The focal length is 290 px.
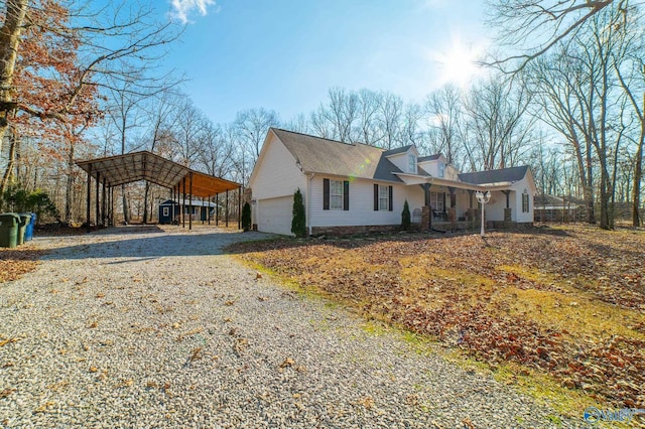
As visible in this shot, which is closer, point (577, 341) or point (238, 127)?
point (577, 341)

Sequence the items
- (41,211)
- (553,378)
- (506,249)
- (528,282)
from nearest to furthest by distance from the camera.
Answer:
(553,378) → (528,282) → (506,249) → (41,211)

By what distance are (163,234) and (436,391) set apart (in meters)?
15.9

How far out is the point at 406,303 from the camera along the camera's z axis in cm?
457

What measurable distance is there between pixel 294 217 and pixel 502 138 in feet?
95.7

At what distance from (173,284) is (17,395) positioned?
3.35 metres

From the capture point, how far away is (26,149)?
1847 centimetres

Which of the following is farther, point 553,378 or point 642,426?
point 553,378

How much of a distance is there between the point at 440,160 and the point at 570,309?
17044 mm

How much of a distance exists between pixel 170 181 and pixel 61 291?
64.0 feet

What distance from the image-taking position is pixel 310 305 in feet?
14.8

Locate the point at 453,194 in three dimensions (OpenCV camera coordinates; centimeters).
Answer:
(826, -124, 1809)

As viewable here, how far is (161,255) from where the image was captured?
872 centimetres

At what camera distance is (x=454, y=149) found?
3525 cm

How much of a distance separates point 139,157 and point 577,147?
32765 millimetres

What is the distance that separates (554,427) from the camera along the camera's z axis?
77.7 inches

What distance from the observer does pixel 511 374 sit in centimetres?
264

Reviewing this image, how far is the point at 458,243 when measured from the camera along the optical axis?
37.7 feet

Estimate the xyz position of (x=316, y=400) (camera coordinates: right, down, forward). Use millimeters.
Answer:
(-43, 1442, 2217)

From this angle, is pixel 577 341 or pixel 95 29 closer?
pixel 577 341

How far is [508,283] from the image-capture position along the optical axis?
18.8ft

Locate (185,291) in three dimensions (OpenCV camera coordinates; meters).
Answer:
(-2.43, 1.37, 5.09)

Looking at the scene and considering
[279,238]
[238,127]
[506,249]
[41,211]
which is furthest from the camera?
[238,127]
